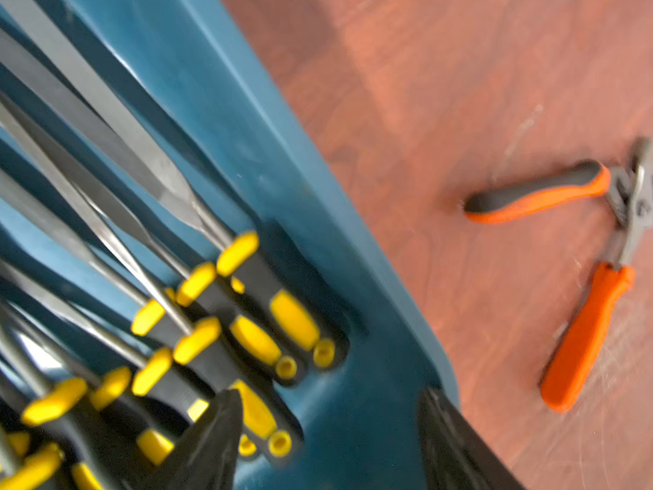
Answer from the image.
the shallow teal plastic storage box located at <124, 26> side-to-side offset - left: 6.3 centimetres
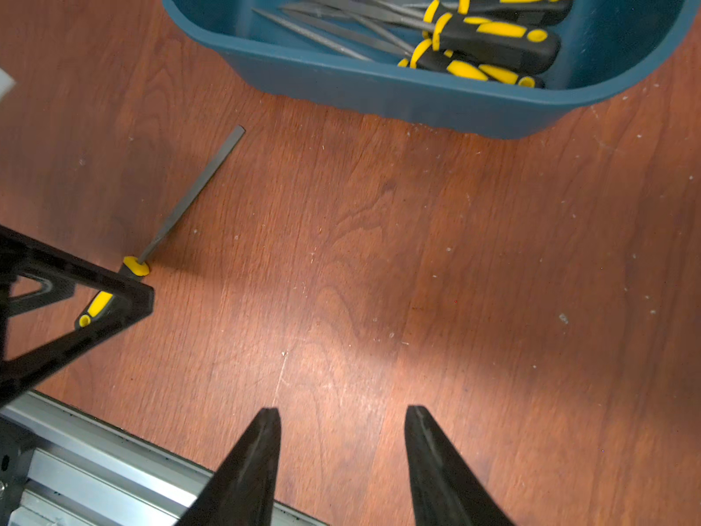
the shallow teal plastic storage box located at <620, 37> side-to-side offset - right: 13.5 centimetres
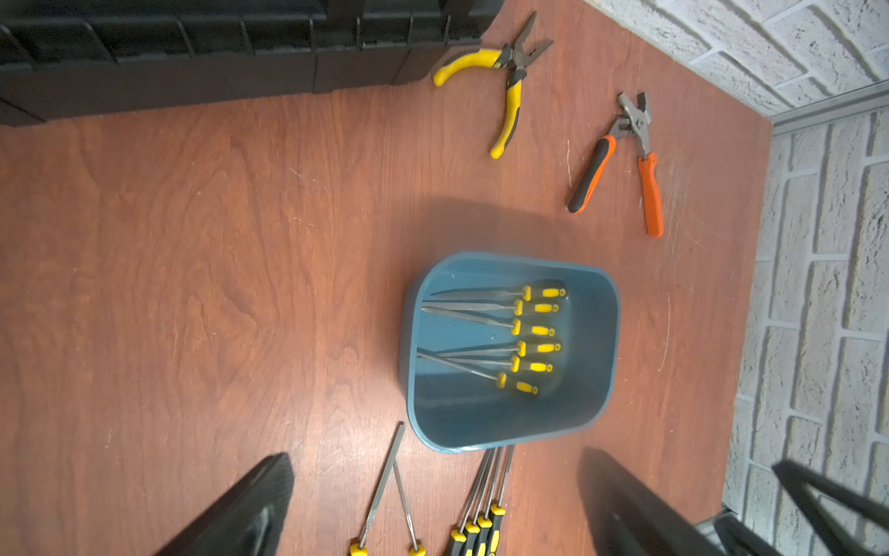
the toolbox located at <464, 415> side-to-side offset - right: 2.7 centimetres
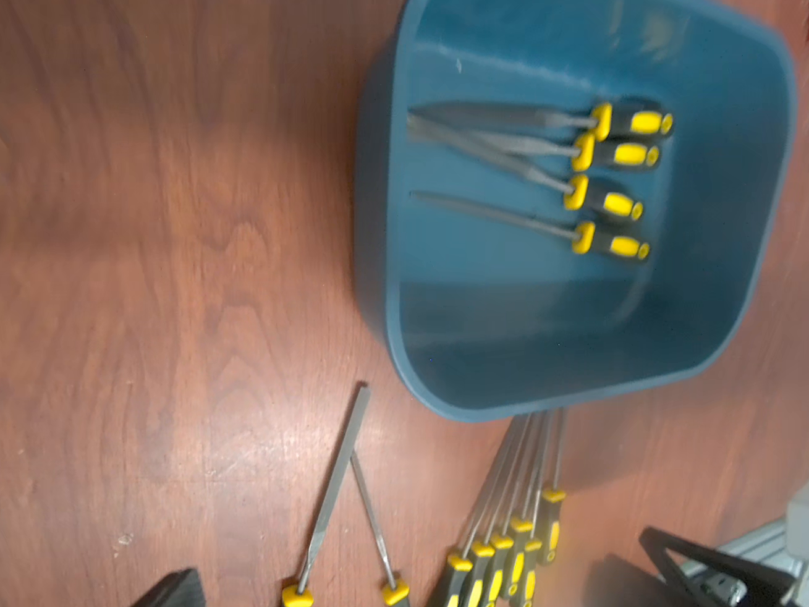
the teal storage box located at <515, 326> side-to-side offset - right: 7.3 centimetres
